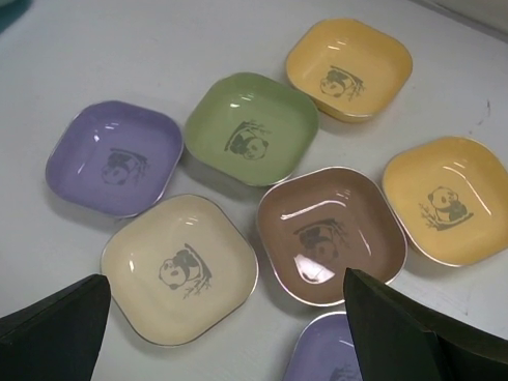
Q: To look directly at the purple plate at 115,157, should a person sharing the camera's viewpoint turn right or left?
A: left
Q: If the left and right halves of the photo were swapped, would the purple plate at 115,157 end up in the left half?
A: no
